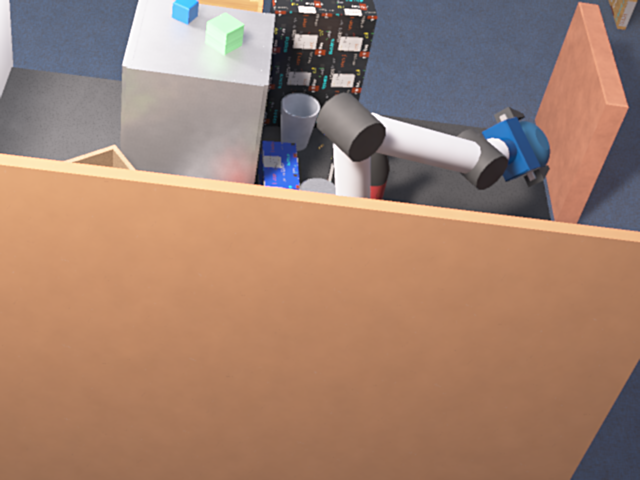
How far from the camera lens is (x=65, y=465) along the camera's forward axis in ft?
6.22

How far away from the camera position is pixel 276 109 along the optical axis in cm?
218.8

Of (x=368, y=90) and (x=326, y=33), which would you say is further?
(x=368, y=90)

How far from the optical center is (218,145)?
1886 millimetres

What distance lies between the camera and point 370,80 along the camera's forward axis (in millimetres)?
3938

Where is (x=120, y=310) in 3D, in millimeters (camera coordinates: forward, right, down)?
(1601, -294, 104)

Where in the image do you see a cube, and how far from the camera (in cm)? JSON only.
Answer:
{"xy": [224, 33], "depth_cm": 180.7}

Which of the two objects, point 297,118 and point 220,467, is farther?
point 297,118

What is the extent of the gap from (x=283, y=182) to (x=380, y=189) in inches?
7.02

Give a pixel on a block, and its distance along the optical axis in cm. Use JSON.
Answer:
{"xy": [185, 10], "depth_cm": 186.2}

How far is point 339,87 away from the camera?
2168 mm

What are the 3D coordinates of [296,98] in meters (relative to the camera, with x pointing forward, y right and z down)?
(2.158, -0.047, -0.281)

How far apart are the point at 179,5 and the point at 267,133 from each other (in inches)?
16.16

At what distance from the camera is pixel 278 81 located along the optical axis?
213.8 centimetres

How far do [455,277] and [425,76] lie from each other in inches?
100.85

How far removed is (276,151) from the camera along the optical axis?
2052 mm

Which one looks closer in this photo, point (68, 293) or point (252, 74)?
point (68, 293)

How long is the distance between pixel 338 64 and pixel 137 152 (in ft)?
1.51

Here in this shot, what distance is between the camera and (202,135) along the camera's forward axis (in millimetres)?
1871
